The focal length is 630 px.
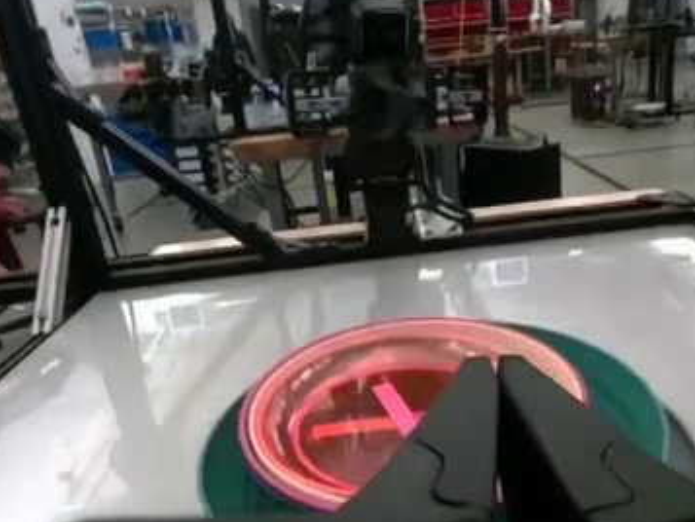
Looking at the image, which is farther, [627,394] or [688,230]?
[688,230]

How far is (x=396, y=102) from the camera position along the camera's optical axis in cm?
53.4

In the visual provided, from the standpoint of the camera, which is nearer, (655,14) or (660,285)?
(660,285)

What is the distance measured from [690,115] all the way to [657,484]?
5755mm

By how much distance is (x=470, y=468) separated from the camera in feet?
0.214

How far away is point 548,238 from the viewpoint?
74.0 centimetres

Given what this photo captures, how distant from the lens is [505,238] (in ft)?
2.447

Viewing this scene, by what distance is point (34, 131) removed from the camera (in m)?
0.718

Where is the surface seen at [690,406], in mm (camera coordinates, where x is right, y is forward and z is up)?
(223, 383, -94)

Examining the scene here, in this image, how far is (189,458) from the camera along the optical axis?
16.60 inches

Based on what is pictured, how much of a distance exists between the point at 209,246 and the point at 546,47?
4.541m

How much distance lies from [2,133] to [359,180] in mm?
505

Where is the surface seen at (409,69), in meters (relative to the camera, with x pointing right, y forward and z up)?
(0.055, 0.550, 0.164)

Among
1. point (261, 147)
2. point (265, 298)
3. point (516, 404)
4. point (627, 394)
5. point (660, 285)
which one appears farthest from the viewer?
point (261, 147)

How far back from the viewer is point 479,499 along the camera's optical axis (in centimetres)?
5.9

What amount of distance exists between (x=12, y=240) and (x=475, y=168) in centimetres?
198.9

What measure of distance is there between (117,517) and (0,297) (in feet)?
1.694

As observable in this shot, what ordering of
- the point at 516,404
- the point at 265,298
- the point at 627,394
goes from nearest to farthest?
1. the point at 516,404
2. the point at 627,394
3. the point at 265,298

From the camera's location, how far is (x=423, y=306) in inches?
23.81

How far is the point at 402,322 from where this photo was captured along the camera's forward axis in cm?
44.7

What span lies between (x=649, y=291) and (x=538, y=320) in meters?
0.118

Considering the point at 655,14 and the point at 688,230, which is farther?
the point at 655,14

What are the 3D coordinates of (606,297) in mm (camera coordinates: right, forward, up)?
(240, 560, -33)
